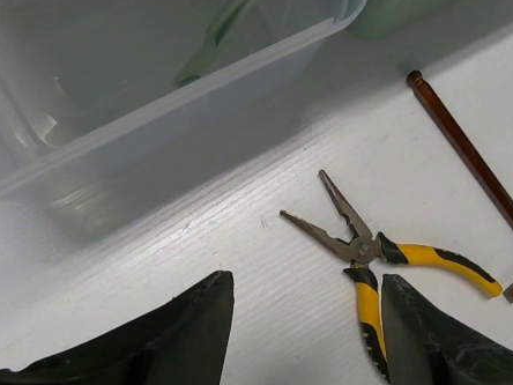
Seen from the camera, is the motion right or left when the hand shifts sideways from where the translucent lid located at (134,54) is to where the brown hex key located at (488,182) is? Right
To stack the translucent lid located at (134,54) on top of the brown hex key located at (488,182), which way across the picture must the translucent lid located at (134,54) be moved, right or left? Right
